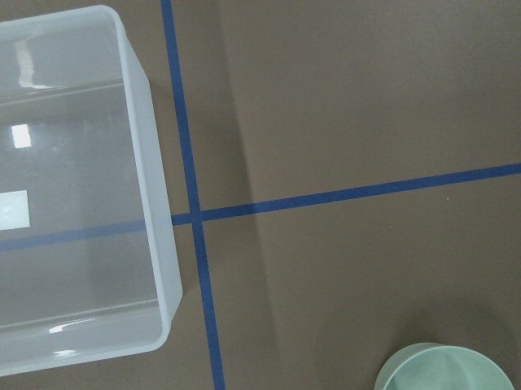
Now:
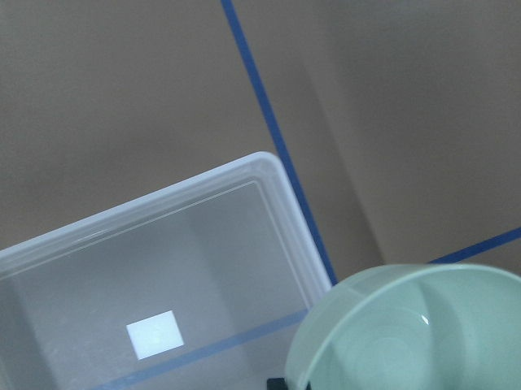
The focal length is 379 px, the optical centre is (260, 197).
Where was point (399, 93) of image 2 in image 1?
[292, 27]
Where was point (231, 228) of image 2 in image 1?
[101, 123]
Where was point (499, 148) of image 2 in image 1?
[383, 99]
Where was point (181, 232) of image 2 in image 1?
[53, 117]
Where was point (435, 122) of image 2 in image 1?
[322, 61]
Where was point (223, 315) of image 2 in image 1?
[74, 206]
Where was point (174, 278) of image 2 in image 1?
[36, 160]
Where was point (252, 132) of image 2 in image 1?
[142, 37]
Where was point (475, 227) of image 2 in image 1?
[344, 172]
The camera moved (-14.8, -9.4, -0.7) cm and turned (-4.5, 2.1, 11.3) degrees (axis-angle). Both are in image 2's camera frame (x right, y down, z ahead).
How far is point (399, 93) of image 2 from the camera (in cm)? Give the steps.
In image 1: (292, 27)
Lens distortion: small
Corrected for the turn = (292, 27) rotated by (4.5, -2.1, -11.3) degrees = (241, -12)
Disparity in x = 241 - 399 = -158 px
Pixels from centre = 241 - 260 = -19 px
Depth = (focal length * move right - pixels from centre * move ahead) / disparity = (379 * (-14.8) - (-19) * (-0.7)) / (-158) = (-5609.2 - 13.3) / (-158) = -5622.5 / (-158) = 35.6 cm
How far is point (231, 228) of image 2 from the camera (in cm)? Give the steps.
In image 1: (101, 123)
Lens distortion: small
Corrected for the turn = (101, 123) rotated by (4.5, -2.1, -11.3) degrees = (67, 126)
Disparity in x = 67 - 231 = -164 px
Pixels from centre = 67 - 260 = -193 px
Depth = (focal length * move right - pixels from centre * move ahead) / disparity = (379 * (-14.8) - (-193) * (-0.7)) / (-164) = (-5609.2 - 135.1) / (-164) = -5744.3 / (-164) = 35.0 cm
